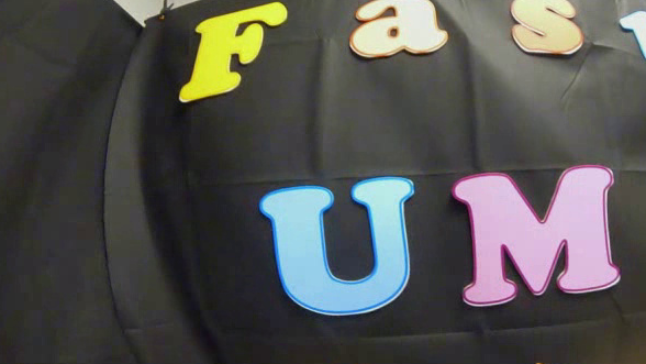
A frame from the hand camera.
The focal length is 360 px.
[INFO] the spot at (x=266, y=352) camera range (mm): 754
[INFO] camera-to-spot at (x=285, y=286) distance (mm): 754
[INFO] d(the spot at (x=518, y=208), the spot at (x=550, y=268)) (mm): 165
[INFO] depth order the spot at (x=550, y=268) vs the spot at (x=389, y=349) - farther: spot at (x=389, y=349)
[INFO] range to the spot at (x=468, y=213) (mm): 668
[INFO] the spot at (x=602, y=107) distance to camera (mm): 616
